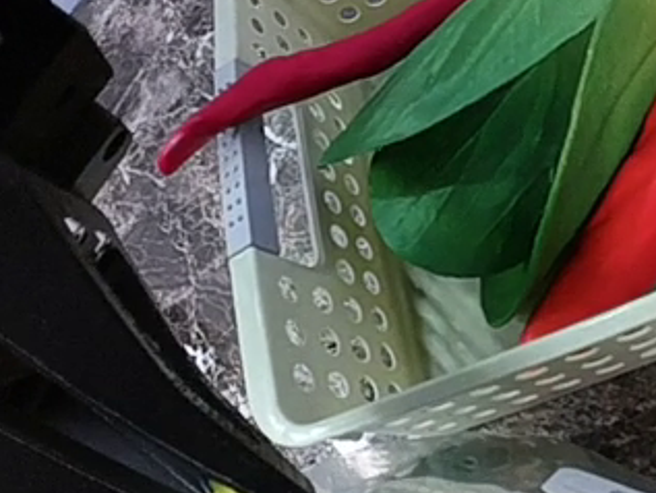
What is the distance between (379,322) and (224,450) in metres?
0.150

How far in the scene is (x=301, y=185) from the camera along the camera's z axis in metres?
0.252

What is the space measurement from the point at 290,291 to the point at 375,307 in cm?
4.2

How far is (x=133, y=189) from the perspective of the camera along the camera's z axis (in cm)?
41.9

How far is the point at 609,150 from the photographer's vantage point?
0.645 feet

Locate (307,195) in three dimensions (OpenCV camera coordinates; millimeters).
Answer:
(-7, -18, 252)

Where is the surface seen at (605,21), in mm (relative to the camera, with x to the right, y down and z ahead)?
(76, -64, 181)

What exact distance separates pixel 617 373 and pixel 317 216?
116mm

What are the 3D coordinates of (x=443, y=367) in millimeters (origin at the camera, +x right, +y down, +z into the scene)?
(43, 45, 257)

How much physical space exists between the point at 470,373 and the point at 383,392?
0.079 m

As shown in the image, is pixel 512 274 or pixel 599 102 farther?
pixel 512 274

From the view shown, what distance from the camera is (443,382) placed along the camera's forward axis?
6.46 inches

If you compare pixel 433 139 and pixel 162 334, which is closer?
pixel 162 334

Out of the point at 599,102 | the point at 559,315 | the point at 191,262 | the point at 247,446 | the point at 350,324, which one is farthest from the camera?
the point at 191,262

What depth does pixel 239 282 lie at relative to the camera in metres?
0.216

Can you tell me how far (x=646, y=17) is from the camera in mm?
189

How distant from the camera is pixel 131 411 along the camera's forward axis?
0.336 feet

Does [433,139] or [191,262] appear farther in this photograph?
[191,262]

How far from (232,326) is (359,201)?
0.094 meters

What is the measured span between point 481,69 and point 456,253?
5.7 centimetres

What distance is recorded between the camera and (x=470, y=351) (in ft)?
0.828

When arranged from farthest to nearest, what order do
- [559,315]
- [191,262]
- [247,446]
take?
[191,262]
[559,315]
[247,446]

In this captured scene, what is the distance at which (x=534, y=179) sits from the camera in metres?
0.208
